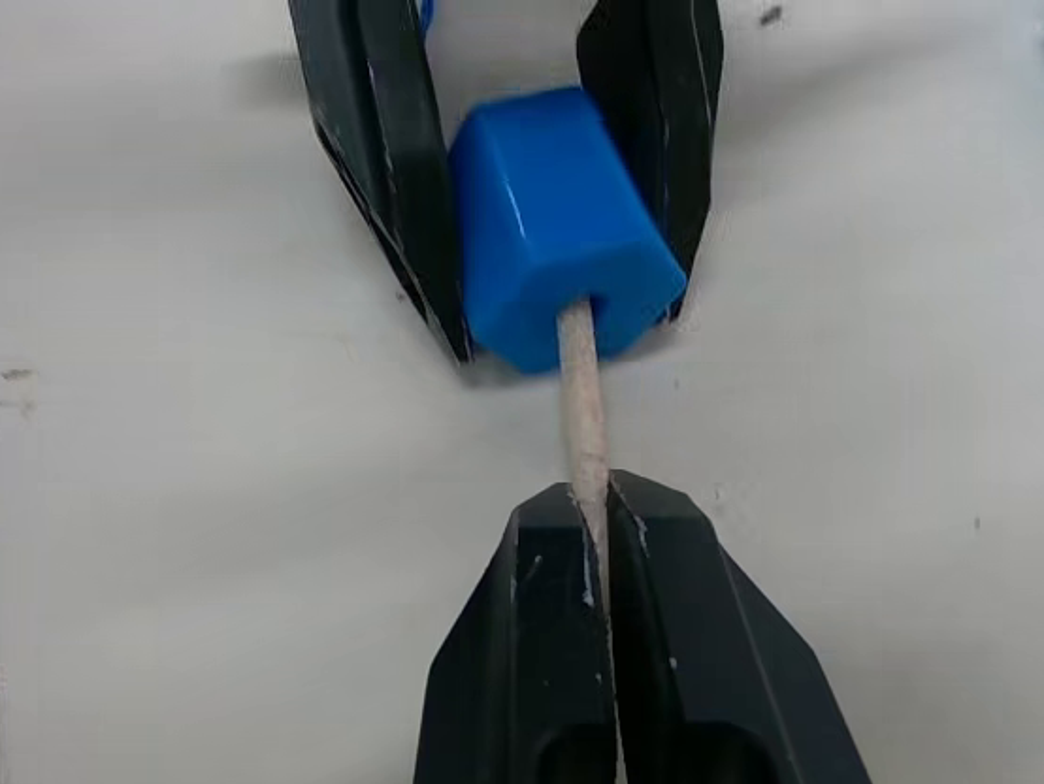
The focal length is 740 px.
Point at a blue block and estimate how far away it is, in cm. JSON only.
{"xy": [560, 230], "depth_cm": 9.8}
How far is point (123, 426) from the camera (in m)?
0.114
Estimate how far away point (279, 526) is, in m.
0.107
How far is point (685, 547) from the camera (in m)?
0.074
